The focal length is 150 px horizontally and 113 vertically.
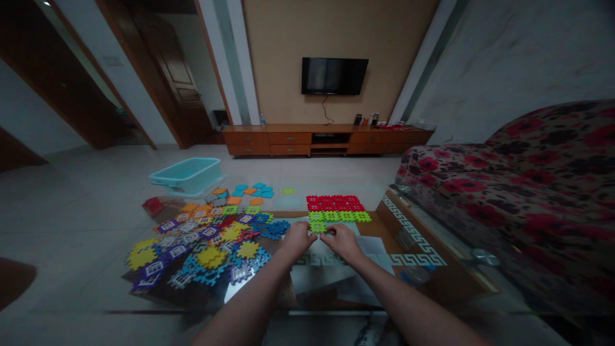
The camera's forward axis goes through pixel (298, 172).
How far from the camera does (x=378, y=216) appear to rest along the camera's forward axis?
0.933 meters

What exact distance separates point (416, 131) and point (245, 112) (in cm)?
215.5

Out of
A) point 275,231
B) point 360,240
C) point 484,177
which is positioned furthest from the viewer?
point 484,177

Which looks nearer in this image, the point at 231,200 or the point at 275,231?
the point at 275,231

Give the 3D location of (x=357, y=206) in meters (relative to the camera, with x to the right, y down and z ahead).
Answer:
(0.233, 0.181, 0.592)

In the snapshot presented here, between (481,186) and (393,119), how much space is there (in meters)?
1.787

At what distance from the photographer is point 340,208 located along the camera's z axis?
0.586 meters

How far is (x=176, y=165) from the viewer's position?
679 mm

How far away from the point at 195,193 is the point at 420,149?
1421 millimetres

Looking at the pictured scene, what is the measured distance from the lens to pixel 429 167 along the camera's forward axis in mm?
967

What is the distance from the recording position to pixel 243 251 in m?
0.416

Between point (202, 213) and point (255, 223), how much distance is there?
0.228 meters

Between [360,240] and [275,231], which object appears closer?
[275,231]

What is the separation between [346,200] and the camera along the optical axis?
630 mm

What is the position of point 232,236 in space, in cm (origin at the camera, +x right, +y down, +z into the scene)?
(-20.9, 26.6, 46.5)

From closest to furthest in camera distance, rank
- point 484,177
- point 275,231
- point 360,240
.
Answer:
point 275,231 < point 360,240 < point 484,177

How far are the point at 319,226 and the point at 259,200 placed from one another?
0.283m

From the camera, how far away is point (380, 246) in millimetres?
737

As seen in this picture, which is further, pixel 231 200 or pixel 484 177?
pixel 484 177

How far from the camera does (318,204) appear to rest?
0.603 meters

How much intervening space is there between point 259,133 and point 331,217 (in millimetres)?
1585

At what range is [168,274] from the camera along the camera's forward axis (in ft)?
1.295

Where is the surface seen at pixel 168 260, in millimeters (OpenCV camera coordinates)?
(-354, 315, 402)
